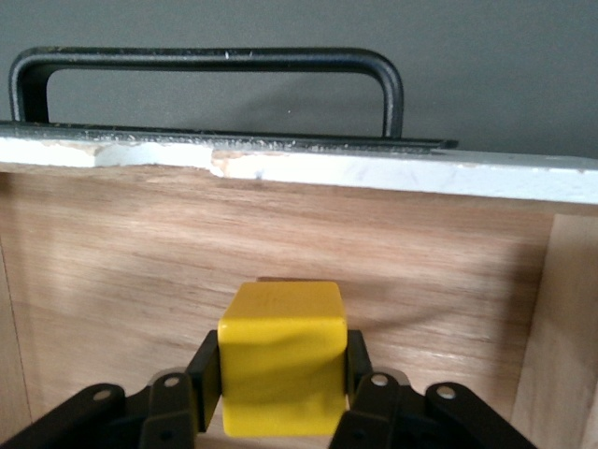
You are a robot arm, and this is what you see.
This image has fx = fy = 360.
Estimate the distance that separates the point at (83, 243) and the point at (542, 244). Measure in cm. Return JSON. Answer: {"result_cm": 23.3}
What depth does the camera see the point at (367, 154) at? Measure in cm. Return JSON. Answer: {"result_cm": 10.7}
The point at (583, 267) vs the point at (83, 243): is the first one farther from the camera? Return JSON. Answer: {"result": false}
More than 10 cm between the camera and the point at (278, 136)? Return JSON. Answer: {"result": true}
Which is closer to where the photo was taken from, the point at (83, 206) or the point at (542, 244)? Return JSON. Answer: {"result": "point at (542, 244)"}
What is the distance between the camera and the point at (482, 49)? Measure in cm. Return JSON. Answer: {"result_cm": 24.1}
